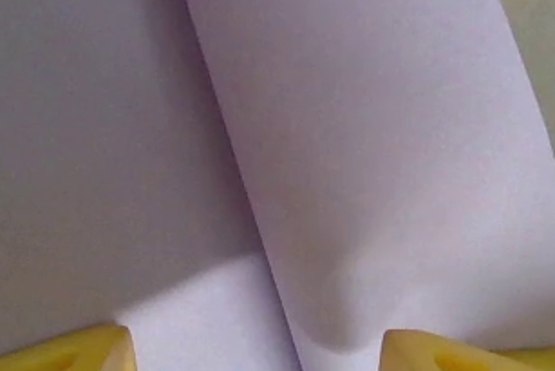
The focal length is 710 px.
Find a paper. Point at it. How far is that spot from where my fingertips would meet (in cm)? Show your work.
Where the fingertips would meet: pixel (254, 363), depth ≈ 9.4 cm
Paper: pixel (378, 107), depth ≈ 8.4 cm
Forward = object depth − fingertip depth = 8.4 − 9.4 = -1.0 cm
Right of the fingertips ≈ 1.5 cm
Down from the fingertips ≈ -3.4 cm
Total distance = √(forward² + right² + down²) = √((-1.0)² + 1.5² + (-3.4)²) = 3.8 cm
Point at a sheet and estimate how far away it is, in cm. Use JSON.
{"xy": [40, 178], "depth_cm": 7.9}
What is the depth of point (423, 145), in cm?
8.6
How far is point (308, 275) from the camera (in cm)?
9.6
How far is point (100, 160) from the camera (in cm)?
8.3
